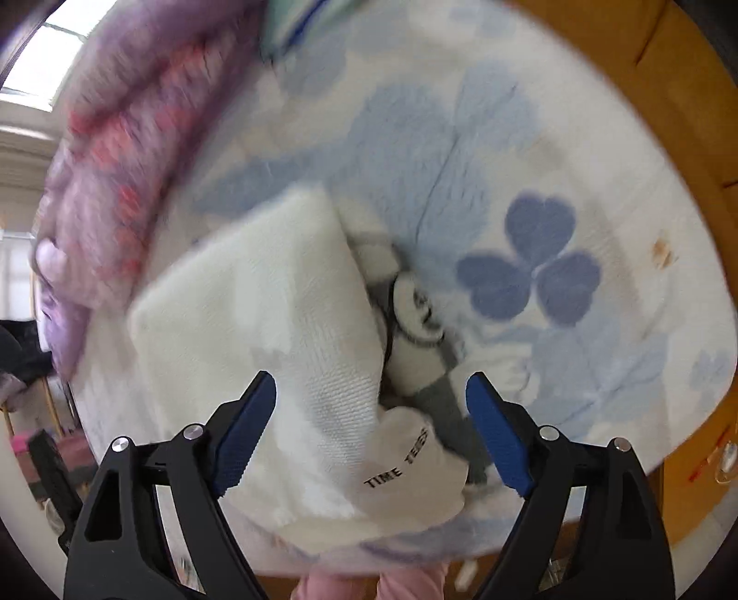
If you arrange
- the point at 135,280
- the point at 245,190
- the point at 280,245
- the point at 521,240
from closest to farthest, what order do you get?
the point at 280,245 → the point at 521,240 → the point at 245,190 → the point at 135,280

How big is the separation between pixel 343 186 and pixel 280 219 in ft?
0.453

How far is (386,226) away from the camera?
29.7cm

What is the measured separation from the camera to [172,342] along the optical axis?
23.0 cm

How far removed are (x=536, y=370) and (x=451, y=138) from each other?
0.867 ft

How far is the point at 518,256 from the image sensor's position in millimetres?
252

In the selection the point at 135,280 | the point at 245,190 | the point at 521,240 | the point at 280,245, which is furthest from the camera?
the point at 135,280

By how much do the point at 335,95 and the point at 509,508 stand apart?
0.587 metres

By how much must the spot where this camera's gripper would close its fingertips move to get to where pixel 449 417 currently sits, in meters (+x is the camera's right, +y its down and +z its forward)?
(0.075, 0.074, 0.110)

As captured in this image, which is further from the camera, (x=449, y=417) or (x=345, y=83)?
(x=345, y=83)

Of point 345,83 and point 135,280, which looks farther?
point 135,280

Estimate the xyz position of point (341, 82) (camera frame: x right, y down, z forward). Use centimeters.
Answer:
(-3.6, -29.6, 30.7)

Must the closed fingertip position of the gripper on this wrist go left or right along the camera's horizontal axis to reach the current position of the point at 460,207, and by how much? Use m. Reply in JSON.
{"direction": "right", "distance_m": 0.094}

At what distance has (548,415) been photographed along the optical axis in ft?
0.798

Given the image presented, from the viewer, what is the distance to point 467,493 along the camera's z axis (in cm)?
26.9

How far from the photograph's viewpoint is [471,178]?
26.5cm

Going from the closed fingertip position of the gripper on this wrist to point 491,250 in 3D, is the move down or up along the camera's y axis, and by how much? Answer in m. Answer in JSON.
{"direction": "up", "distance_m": 0.084}

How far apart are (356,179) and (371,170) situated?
2.1 cm

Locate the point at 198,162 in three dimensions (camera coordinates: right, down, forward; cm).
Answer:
(-29.8, -23.9, 39.4)

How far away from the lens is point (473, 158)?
0.858ft

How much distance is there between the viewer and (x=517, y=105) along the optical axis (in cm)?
23.6

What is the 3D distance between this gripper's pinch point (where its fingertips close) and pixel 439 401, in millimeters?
142

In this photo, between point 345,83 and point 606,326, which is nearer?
point 606,326

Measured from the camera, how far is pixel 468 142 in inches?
10.30

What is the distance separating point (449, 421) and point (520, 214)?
0.214 metres

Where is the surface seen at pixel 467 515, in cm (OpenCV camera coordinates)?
(12.7, 28.0, 27.0)

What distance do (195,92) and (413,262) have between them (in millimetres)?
465
